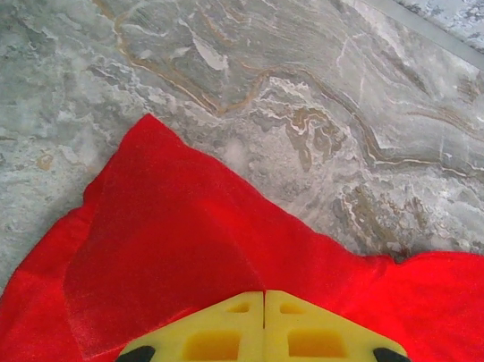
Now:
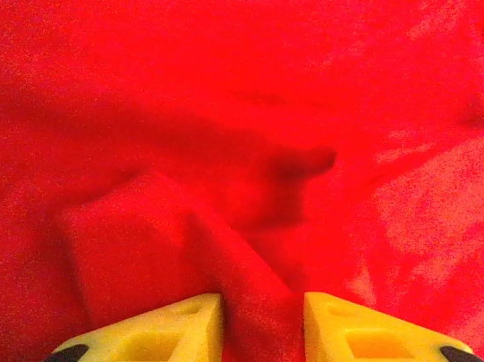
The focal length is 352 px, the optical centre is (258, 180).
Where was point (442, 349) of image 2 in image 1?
on the gripper
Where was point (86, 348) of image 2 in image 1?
on the gripper
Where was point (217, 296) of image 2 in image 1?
on the gripper
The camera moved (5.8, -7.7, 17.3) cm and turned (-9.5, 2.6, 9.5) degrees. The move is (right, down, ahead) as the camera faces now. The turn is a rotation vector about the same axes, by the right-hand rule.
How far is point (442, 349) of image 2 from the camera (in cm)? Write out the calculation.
Match in image 1: it moves with the camera, so can't triangulate
Depth by eye ≈ 6.2 cm
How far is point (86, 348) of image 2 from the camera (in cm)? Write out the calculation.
Match in image 1: it moves with the camera, so can't triangulate
Depth by eye ≈ 6.3 cm
